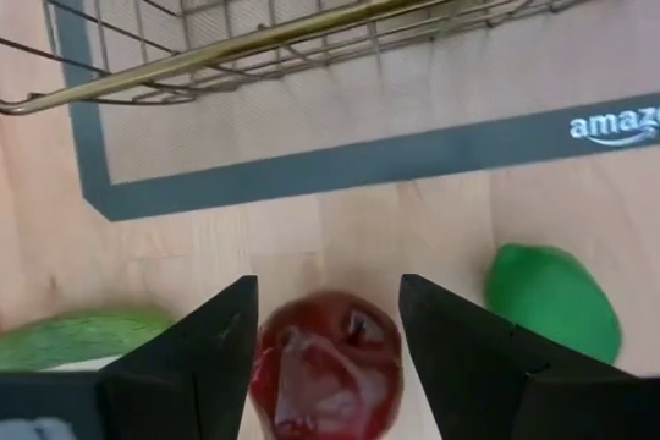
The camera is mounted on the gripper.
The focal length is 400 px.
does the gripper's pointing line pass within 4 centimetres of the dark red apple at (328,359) no
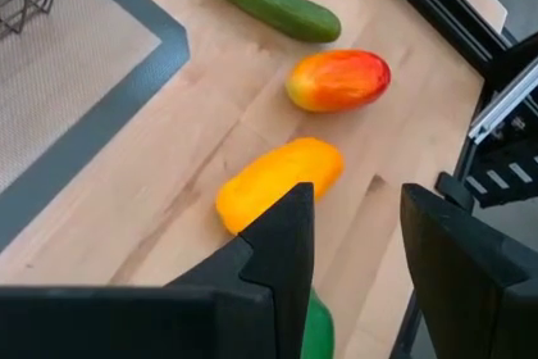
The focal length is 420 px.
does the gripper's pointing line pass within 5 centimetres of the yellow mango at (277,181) no
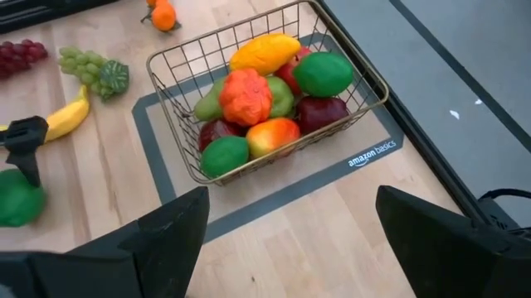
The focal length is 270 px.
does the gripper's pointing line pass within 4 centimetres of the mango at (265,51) no
